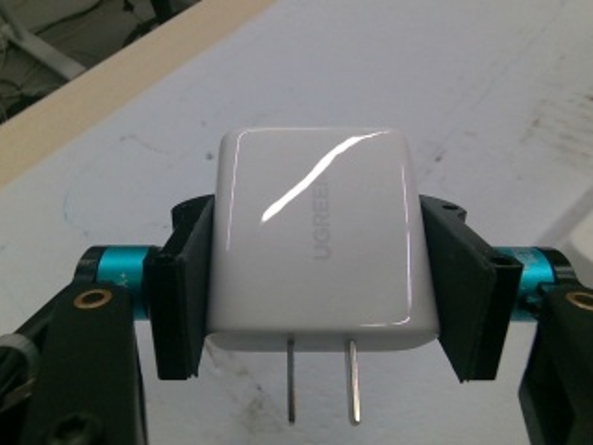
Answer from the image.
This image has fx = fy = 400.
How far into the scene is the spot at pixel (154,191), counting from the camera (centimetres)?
The camera is 25.7 centimetres from the spot at pixel (154,191).

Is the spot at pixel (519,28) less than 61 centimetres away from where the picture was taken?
yes

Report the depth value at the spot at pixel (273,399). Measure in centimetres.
About 19.0 centimetres.

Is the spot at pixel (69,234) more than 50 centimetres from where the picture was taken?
no

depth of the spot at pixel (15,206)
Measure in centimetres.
Around 25.5 centimetres.

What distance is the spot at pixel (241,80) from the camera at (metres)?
It's roughly 0.311 metres from the lens.

